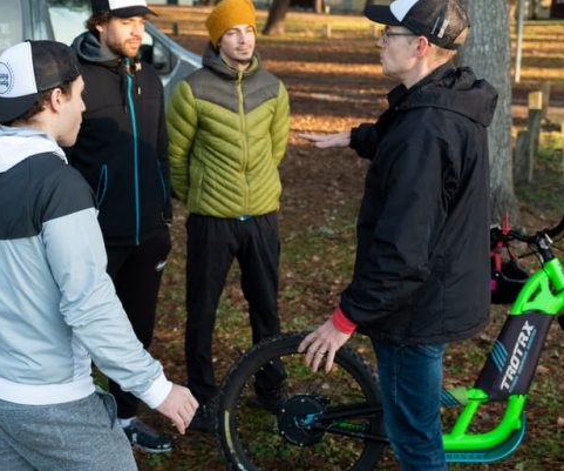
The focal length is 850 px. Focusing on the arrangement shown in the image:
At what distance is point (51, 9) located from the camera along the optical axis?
9.34 meters

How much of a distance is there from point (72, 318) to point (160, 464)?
2124 mm

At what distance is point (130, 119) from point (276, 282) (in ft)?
3.70

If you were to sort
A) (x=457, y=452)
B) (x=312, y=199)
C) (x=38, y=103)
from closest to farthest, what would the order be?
(x=38, y=103), (x=457, y=452), (x=312, y=199)

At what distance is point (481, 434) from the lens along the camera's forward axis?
4.07 m

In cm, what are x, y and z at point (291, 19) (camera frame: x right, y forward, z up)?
(54, 4902, 1244)

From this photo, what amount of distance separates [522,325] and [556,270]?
0.88 ft

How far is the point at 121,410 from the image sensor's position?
4306 mm

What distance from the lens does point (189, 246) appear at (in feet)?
14.2

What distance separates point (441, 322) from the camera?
114 inches

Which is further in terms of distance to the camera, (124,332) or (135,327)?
(135,327)

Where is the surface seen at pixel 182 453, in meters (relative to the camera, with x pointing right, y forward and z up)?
(-0.50, 4.29, -1.09)

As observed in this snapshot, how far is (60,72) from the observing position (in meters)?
2.34

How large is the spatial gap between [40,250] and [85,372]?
42cm

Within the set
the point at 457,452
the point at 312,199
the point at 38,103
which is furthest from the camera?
the point at 312,199

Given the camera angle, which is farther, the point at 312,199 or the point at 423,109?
the point at 312,199

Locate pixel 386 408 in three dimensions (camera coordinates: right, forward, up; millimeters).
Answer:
(380, 3127, -627)

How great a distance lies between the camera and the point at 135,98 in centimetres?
394

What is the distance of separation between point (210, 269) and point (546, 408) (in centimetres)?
203

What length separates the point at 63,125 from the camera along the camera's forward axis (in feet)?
7.85

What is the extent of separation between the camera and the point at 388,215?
2720 mm

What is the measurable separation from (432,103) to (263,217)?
1.69 m
